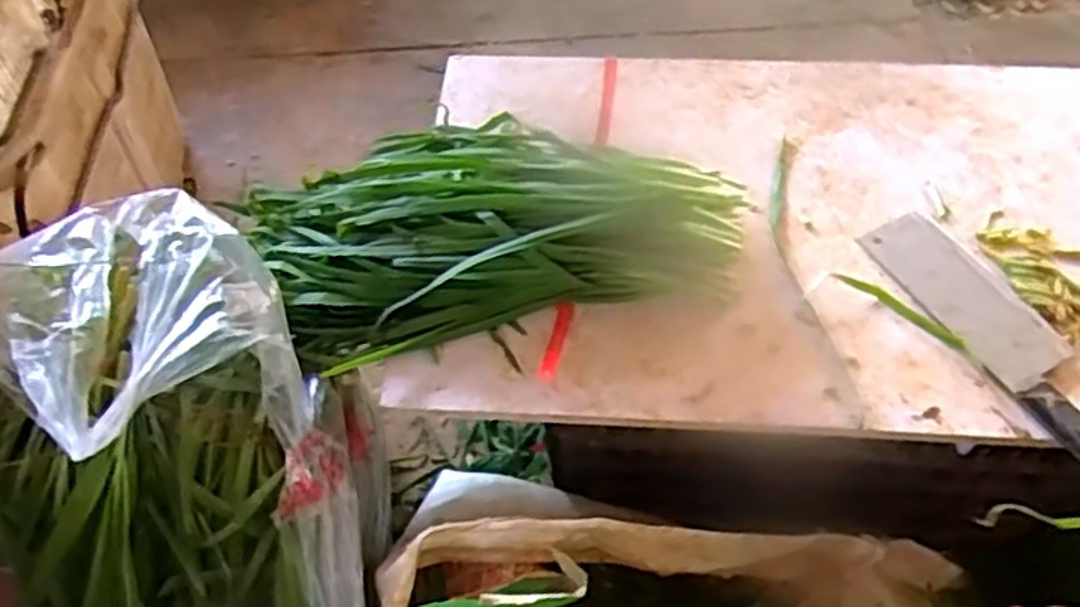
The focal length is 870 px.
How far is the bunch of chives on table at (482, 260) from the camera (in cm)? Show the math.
Endpoints: (302, 366), (744, 190)
True size ≈ 39.4 cm
Size in pixels = √((744 - 302)² + (366 - 190)²) = 476 px
Depth = focal length · true size / size in pixels = 870 · 39.4 / 476 = 72.0 cm
